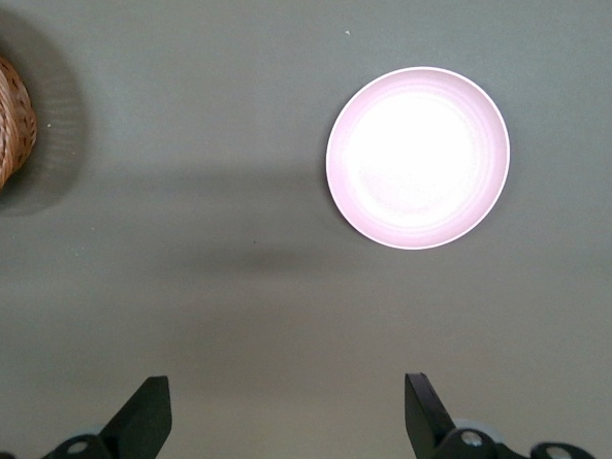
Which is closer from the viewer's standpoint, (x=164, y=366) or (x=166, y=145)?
(x=166, y=145)

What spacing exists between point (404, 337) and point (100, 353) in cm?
42.1

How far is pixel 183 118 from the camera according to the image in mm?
472

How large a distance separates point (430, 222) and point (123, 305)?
41.4 cm

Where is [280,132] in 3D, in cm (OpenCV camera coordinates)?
(-3.0, -11.2, 46.4)

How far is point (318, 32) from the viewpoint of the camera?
1.426 feet

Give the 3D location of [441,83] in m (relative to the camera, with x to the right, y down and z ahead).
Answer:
(0.143, -0.155, 0.420)

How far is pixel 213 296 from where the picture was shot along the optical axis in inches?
20.56

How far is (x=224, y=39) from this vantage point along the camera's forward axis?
1.466 ft

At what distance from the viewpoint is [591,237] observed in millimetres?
453

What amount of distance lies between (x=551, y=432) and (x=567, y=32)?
0.493m

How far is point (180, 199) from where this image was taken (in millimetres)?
496

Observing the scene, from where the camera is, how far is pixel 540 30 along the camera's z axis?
0.411 meters

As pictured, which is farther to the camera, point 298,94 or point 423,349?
point 423,349

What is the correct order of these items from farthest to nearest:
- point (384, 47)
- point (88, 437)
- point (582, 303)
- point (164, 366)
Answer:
1. point (164, 366)
2. point (582, 303)
3. point (384, 47)
4. point (88, 437)

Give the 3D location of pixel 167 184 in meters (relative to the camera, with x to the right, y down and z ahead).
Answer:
(-0.169, -0.056, 0.493)

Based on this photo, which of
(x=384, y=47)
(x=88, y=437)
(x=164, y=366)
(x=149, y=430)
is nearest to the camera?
(x=88, y=437)

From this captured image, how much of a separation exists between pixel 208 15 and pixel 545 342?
21.96 inches

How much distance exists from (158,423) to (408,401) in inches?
3.51

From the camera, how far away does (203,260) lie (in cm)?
51.2

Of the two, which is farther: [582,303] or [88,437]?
[582,303]

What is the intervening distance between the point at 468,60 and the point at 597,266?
285mm

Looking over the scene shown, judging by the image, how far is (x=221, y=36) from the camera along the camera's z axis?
44.6 cm
